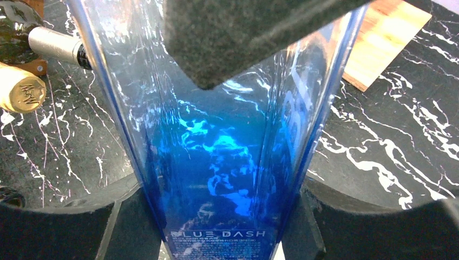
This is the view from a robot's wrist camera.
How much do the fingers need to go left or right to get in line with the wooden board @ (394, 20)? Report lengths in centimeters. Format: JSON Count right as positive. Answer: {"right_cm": 29.0}
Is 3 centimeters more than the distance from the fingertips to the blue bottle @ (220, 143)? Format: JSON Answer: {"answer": false}
